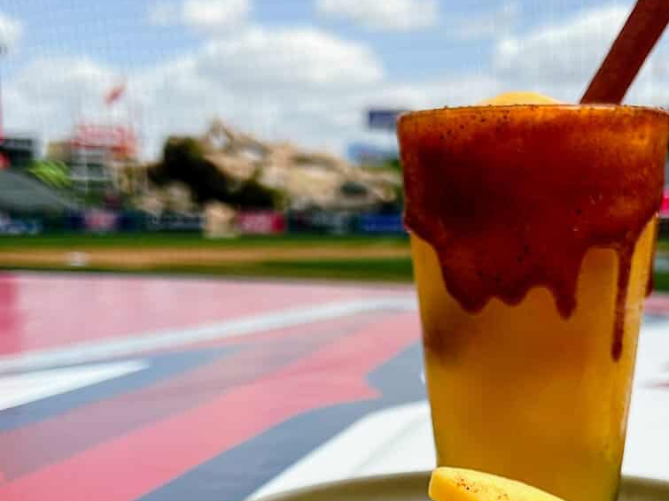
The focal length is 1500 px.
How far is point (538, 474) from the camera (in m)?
0.51
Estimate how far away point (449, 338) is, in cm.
52.5
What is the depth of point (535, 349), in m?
0.51
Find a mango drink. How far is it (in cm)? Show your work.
Location: (532, 282)
Opposite edges: (529, 95), (536, 484)
Apparent size = √((536 - 529)² + (484 - 95)²) = 389 px
Physical size ≈ 13.2 cm
Distance = focal length × physical size / apparent size = 1500 × 13.2 / 389 = 50.9 cm
